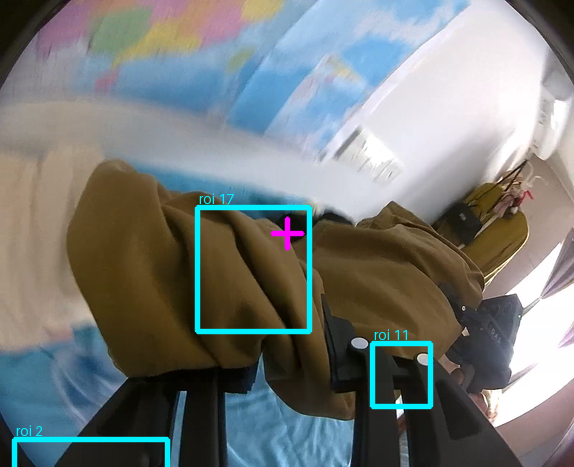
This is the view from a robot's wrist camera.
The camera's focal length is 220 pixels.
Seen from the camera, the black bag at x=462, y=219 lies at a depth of 87.2 centimetres.
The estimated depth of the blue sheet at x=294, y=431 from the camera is 23.7 centimetres.
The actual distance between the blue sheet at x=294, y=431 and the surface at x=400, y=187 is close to 72.4 centimetres.
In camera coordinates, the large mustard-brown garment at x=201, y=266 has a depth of 6.4 centimetres.
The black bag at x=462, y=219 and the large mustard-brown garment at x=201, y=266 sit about 123.9 centimetres from each other.
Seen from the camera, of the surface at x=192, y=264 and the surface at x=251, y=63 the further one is the surface at x=251, y=63.
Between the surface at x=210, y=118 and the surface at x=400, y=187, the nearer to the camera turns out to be the surface at x=210, y=118.
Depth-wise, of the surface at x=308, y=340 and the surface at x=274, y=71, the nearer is the surface at x=308, y=340.
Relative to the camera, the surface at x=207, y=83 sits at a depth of 25.1 centimetres.
